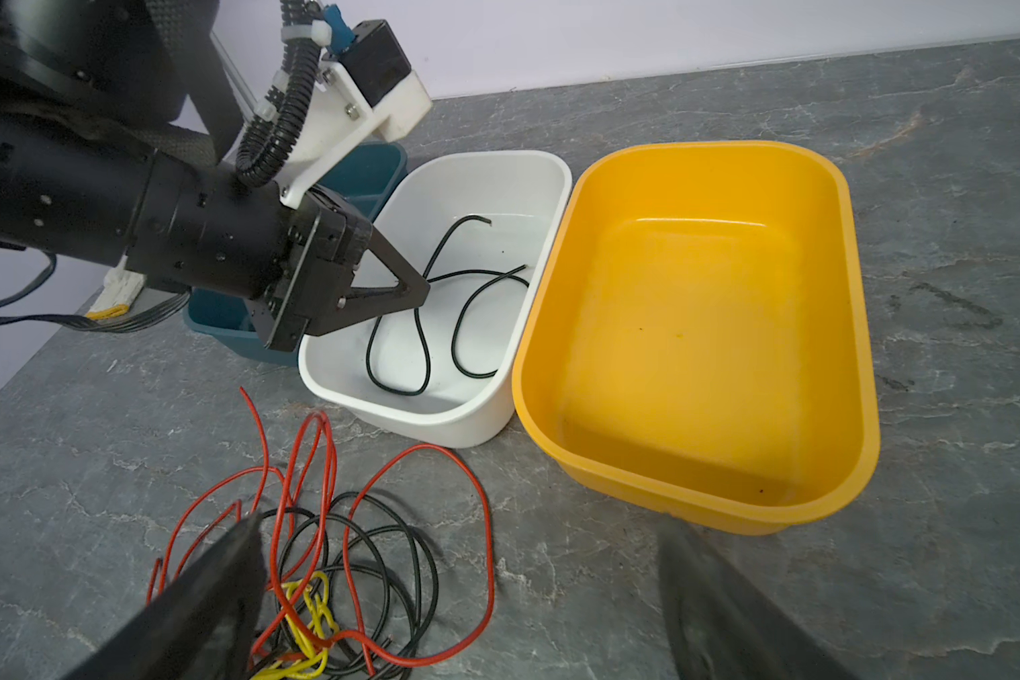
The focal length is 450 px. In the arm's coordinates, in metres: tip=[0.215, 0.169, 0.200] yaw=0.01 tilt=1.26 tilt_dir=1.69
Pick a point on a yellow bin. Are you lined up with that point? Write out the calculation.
Yellow bin: pixel (696, 394)
Going straight down, the gripper lands at: (576, 664)
Gap right in the picture ≈ 0.098 m
Gap up in the picture ≈ 0.121 m
Picture right, in the arm's axes = (cos(yaw), sin(yaw)) = (cos(0.01), sin(0.01)) = (1.000, 0.010)
Picture up, in the arm's axes = (-sin(yaw), cos(yaw)) = (-0.010, 1.000)
Move = gap right × picture right + gap up × picture up = 0.098 × (1.000, 0.010) + 0.121 × (-0.010, 1.000) = (0.097, 0.122) m
Target = tip + move = (0.215, 0.169) + (0.097, 0.122) = (0.312, 0.291) m
Length of the move = √(0.097² + 0.122²) = 0.156 m
Lined up (within 0.02 m)? 0.156 ≥ 0.02, so no
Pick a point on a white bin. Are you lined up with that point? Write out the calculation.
White bin: pixel (512, 187)
Going straight down, the gripper lands at: (576, 664)
Gap right in the picture ≈ 0.008 m, ignoring height (the point only appears left of the landing spot because of the viewpoint)
Gap up in the picture ≈ 0.324 m
Picture right, in the arm's axes = (cos(yaw), sin(yaw)) = (cos(0.01), sin(0.01)) = (1.000, 0.010)
Picture up, in the arm's axes = (-sin(yaw), cos(yaw)) = (-0.010, 1.000)
Move = gap right × picture right + gap up × picture up = 0.008 × (1.000, 0.010) + 0.324 × (-0.010, 1.000) = (0.005, 0.324) m
Target = tip + move = (0.215, 0.169) + (0.005, 0.324) = (0.220, 0.493) m
Length of the move = √(0.005² + 0.324²) = 0.324 m
Lined up (within 0.02 m)? 0.324 ≥ 0.02, so no
